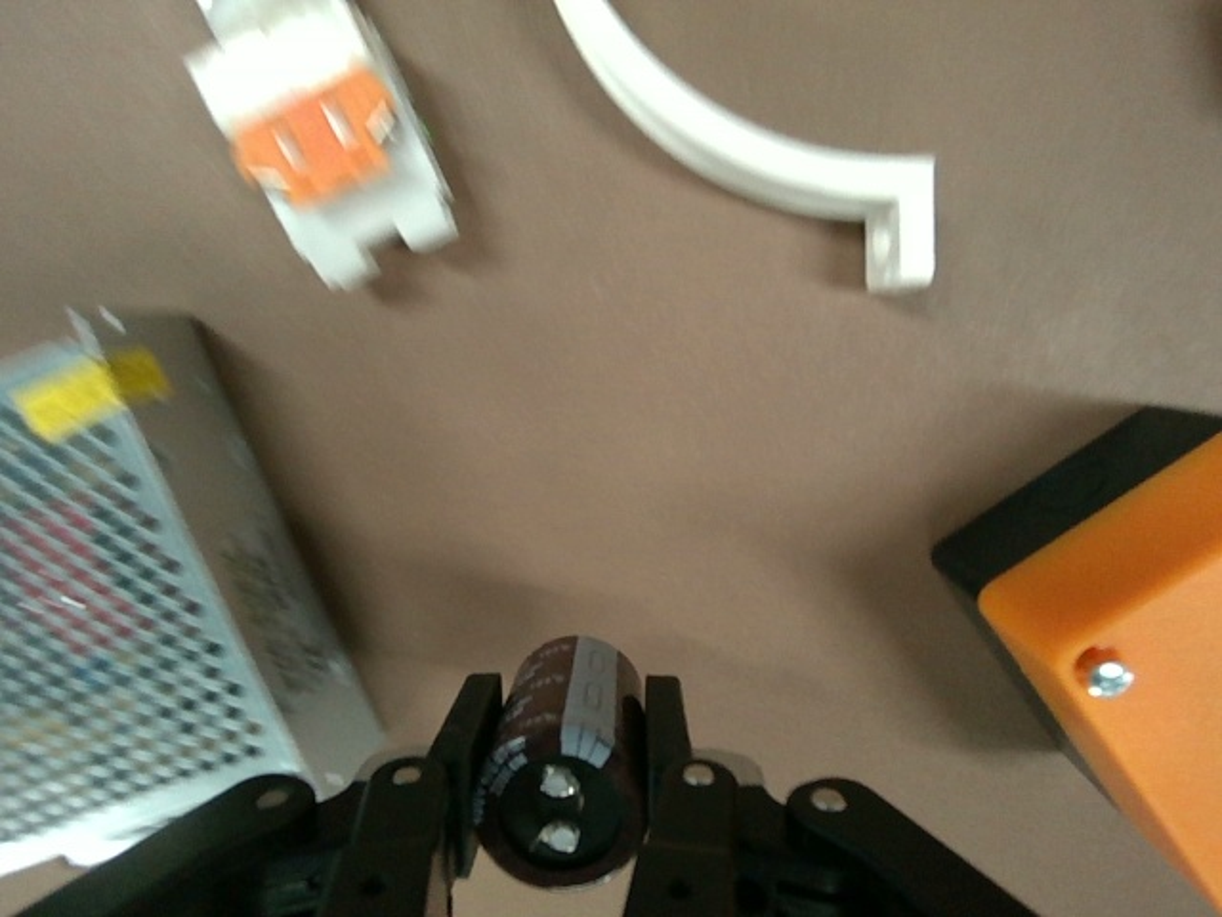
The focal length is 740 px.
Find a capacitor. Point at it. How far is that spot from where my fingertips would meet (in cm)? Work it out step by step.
Where the fingertips would meet: pixel (570, 746), depth ≈ 16.4 cm
Capacitor: pixel (562, 782), depth ≈ 12.4 cm
Ahead = object depth − fingertip depth = 12.4 − 16.4 = -4.0 cm
Right of the fingertips ≈ 0.1 cm
Down from the fingertips ≈ -0.9 cm
Straight-line distance = √(ahead² + right² + down²) = √((-4.0)² + 0.1² + (-0.9)²) = 4.1 cm
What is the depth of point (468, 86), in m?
0.175
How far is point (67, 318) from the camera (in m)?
0.189
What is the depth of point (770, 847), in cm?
10.8
